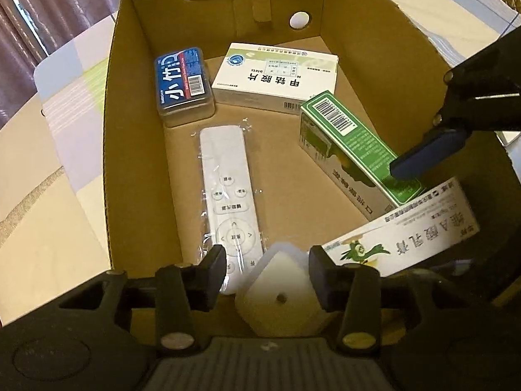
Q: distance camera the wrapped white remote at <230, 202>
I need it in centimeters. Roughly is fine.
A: The camera is 25 centimeters from the wrapped white remote at <230, 202>.
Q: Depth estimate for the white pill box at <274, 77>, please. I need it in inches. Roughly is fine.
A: It's about 12 inches away.
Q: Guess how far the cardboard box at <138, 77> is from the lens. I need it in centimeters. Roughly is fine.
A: 24 centimeters from the camera.
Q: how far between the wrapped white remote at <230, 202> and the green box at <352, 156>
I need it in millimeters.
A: Just about 102 millimeters.
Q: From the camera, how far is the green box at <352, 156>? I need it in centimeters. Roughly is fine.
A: Approximately 22 centimeters.
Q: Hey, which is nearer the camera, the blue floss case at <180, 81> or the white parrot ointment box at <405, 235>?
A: That would be the white parrot ointment box.
